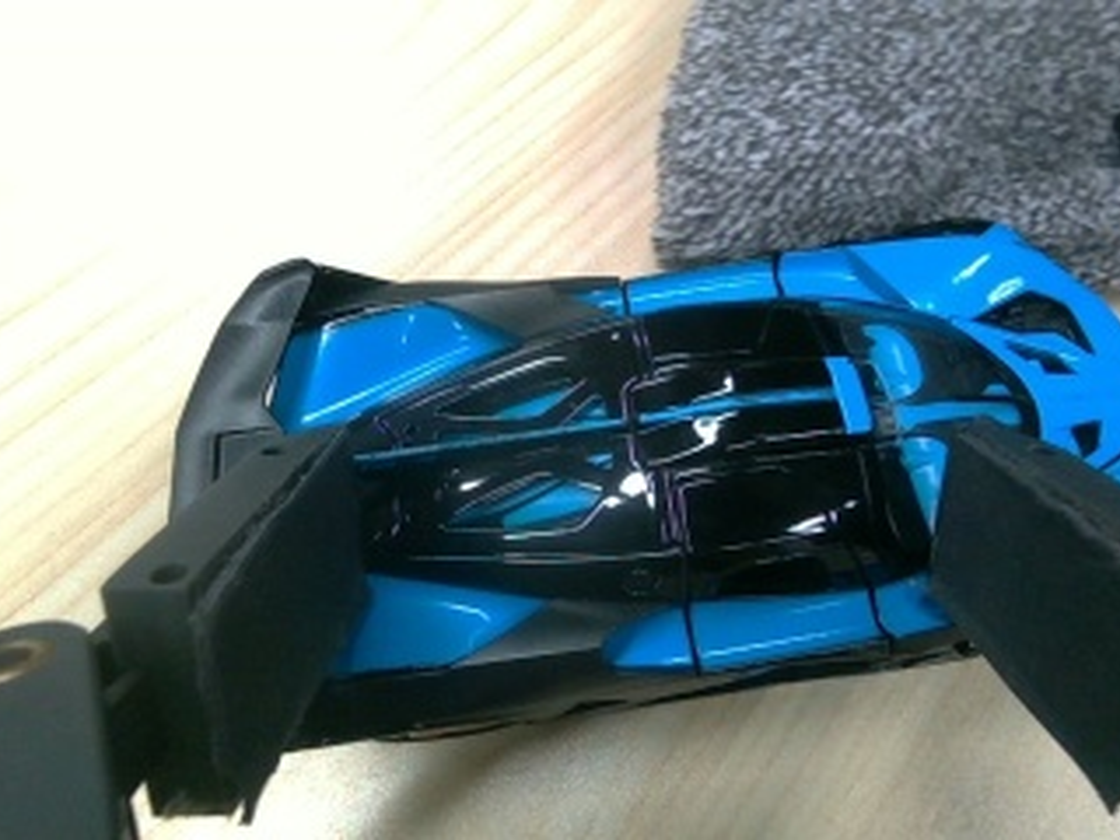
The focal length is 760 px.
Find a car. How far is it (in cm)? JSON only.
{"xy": [649, 446], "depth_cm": 9.2}
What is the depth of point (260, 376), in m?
0.10
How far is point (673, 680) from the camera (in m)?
0.09
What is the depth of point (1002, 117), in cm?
12.7
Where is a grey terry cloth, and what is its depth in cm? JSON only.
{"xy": [869, 117], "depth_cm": 12.8}
